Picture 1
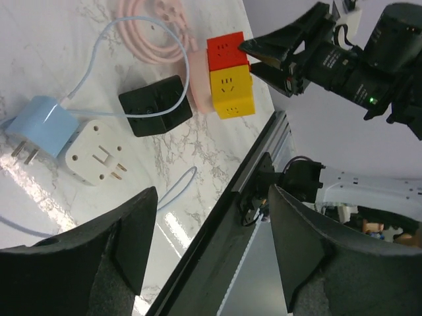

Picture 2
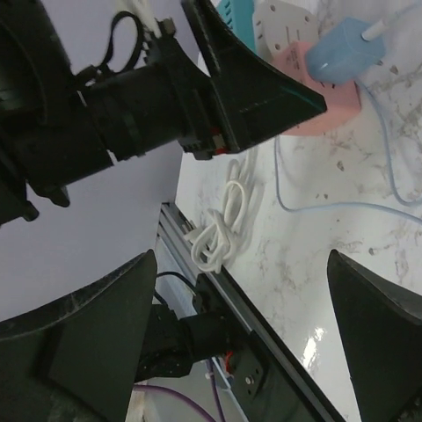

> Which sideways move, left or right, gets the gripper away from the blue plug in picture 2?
left
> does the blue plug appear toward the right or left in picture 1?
left
